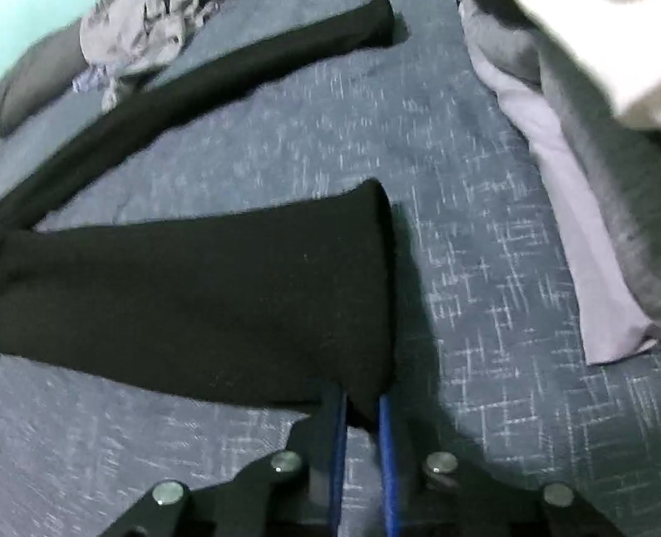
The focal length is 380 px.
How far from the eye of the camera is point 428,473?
0.071 m

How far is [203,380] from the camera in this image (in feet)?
0.554

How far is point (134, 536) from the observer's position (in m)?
0.052

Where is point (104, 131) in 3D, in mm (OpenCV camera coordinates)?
(-282, -171, 389)

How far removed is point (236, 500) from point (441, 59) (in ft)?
1.056

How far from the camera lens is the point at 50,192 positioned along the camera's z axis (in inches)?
16.10

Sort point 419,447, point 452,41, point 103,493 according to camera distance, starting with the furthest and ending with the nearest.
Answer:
point 452,41 → point 103,493 → point 419,447

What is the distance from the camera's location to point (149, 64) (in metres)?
0.546

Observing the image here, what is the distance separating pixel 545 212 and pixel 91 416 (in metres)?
0.281

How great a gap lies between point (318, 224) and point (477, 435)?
0.381 ft

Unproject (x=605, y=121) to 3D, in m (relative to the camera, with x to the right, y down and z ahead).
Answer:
(0.083, -0.047, 0.088)

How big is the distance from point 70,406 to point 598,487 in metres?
0.295

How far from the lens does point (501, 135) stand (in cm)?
18.9

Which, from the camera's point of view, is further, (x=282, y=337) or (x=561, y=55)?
(x=282, y=337)

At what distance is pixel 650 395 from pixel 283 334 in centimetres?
15.0

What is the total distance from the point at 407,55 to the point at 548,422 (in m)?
0.307

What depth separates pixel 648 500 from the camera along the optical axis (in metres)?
0.074

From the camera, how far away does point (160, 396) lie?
0.596 feet

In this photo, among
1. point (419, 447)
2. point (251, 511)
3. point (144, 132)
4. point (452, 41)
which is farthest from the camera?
point (144, 132)

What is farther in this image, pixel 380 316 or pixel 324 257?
pixel 324 257

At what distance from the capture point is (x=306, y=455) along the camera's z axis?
82mm

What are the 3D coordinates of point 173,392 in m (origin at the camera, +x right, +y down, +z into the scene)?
(-0.082, 0.062, 0.177)
